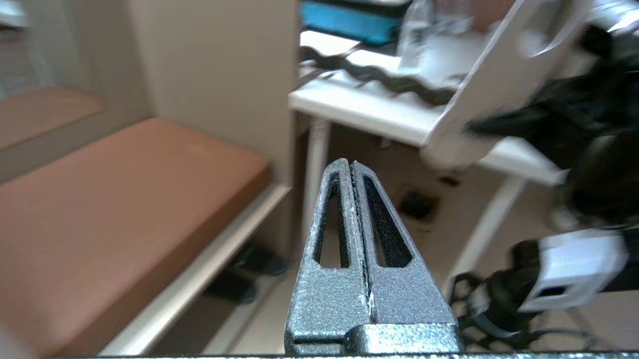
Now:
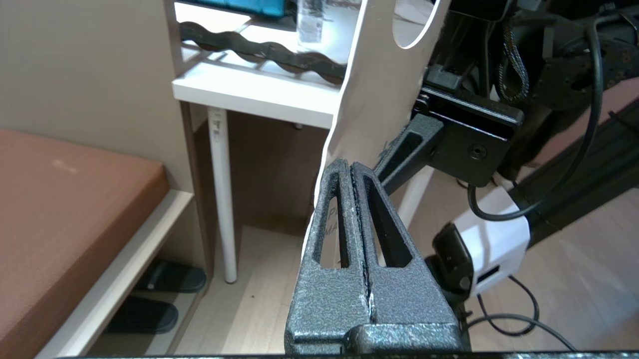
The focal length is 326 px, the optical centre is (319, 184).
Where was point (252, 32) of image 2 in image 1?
[358, 56]
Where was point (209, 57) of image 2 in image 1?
[321, 75]
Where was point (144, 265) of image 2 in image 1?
[245, 238]
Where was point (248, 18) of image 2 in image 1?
[356, 43]
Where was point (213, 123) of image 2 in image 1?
[314, 132]
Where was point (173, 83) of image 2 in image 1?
[289, 94]
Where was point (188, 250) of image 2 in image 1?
[275, 238]
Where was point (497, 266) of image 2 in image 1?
[566, 285]
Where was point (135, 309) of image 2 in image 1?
[226, 280]
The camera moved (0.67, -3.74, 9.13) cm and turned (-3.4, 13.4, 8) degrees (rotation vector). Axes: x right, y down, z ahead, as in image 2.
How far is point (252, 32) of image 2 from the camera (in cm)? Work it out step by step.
Same point in image 1: (358, 56)
Lens distortion: small
Corrected for the turn = (358, 56) rotated by (3.4, -13.4, -8) degrees = (261, 33)
Shift in x = 261 - 252 = 9 px, too small to triangulate
Depth ≈ 79.5 cm
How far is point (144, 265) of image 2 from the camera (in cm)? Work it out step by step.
Same point in image 1: (245, 238)
Lens distortion: small
Corrected for the turn = (245, 238) rotated by (3.4, -13.4, -8) degrees = (168, 238)
Shift in y = 238 - 265 = -27 px
Pixels from centre = 238 - 184 = 54 px
Depth = (focal length * move down - pixels from centre * move ahead) / shift = (326 * (-3.74) - 54 * 9.13) / (-27) = (-1219.24 - 493.02) / (-27) = -1712.26 / (-27) = 63.4 cm
